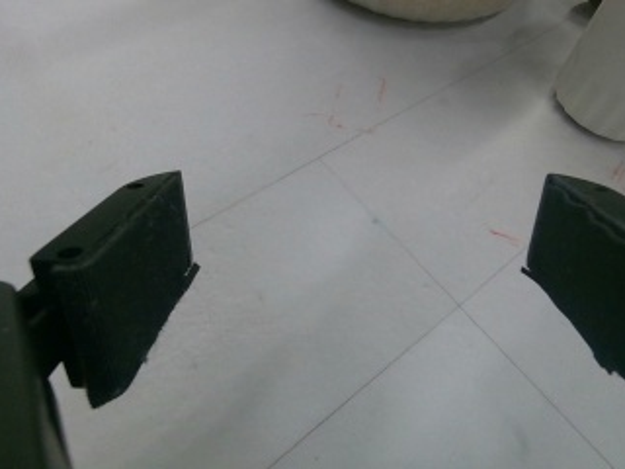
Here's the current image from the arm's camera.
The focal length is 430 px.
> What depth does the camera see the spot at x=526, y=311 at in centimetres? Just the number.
16.8
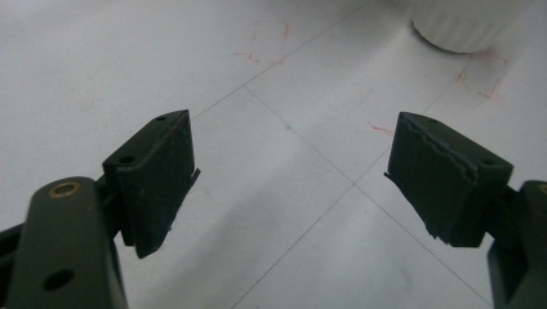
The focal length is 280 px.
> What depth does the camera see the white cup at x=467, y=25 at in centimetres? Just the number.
17.8
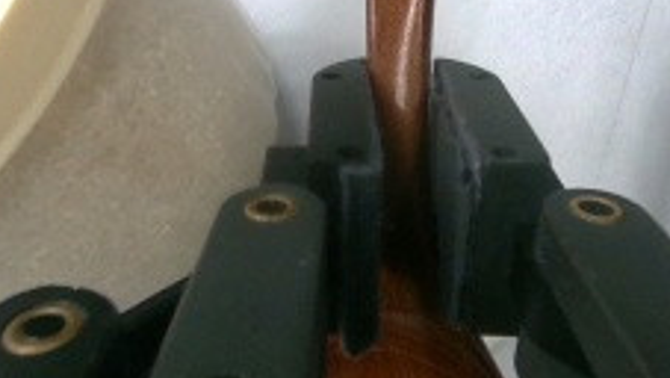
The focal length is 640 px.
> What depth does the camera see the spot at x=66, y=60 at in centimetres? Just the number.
13.4
